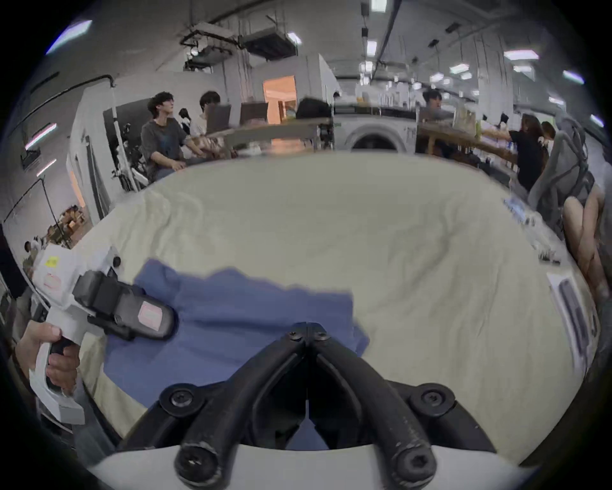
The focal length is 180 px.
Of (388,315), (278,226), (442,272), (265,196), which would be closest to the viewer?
(388,315)

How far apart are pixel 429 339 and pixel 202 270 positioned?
0.33m

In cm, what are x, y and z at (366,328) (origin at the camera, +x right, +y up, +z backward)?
(6.7, -9.1, -17.8)

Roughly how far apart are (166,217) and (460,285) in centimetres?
72.5

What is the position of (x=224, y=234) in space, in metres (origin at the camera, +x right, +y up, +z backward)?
(-0.166, 0.023, -0.348)

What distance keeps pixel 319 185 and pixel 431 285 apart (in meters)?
0.42

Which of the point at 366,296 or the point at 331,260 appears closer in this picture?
the point at 366,296

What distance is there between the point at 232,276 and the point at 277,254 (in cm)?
8.0

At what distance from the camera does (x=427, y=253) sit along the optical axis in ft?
0.85

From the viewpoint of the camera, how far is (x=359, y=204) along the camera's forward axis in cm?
41.4

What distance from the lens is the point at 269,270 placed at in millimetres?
258

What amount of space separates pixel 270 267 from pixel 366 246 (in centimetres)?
15.7

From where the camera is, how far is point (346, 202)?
425 millimetres

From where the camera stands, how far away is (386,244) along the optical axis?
28.7cm

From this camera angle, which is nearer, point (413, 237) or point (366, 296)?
point (366, 296)

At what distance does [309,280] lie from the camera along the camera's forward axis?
240 mm

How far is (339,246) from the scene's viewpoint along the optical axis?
0.29m

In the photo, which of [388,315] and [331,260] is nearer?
[388,315]

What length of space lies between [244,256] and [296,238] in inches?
3.78

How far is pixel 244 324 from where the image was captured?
184 mm

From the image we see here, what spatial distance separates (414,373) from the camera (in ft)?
0.43

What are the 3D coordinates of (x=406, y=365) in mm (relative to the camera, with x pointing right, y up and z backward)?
(102, -122, -138)

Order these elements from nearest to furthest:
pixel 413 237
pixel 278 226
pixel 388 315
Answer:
pixel 388 315
pixel 413 237
pixel 278 226
